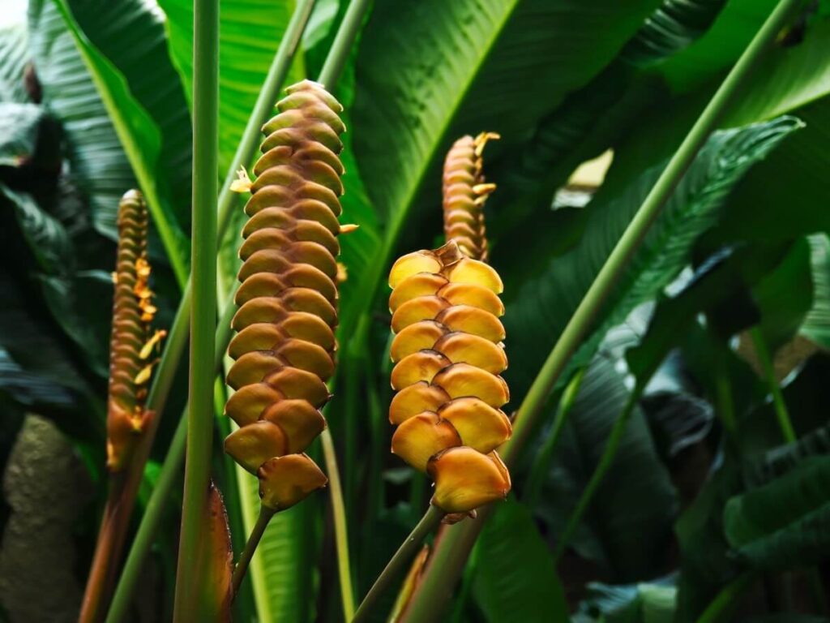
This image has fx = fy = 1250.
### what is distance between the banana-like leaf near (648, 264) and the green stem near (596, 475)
about 27.6 cm

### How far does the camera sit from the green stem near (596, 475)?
about 96.9 cm

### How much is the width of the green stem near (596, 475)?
about 1.0 cm

